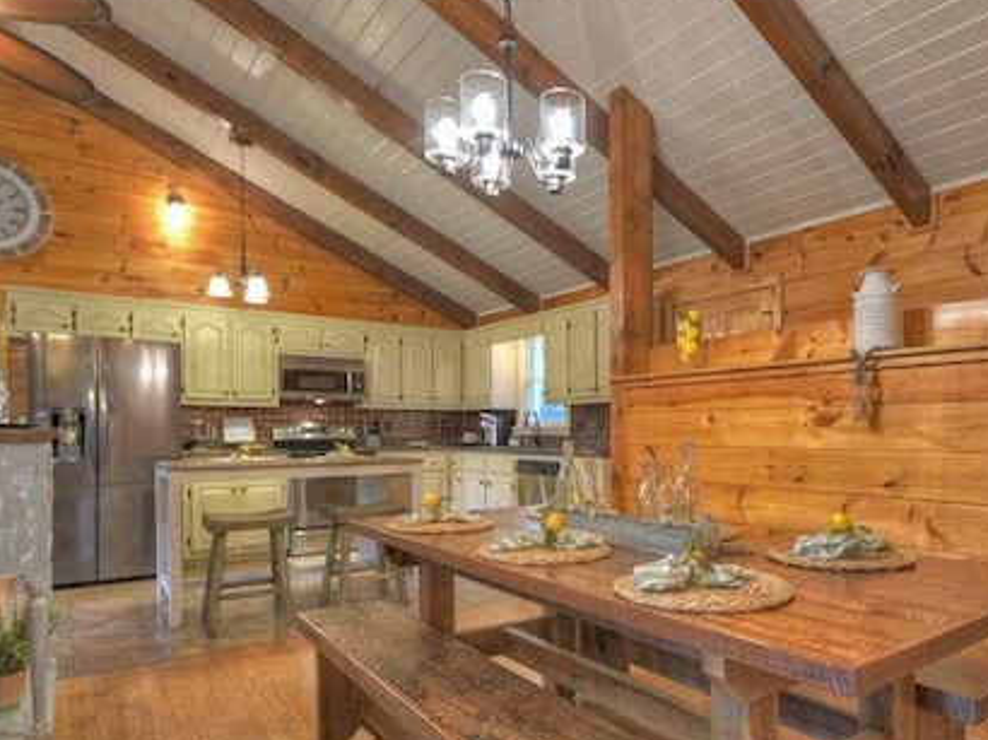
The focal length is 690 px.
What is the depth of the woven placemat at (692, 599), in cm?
123.7
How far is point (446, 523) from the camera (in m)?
2.10
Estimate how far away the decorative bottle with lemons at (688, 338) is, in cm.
342.8
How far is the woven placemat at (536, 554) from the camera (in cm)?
164.5
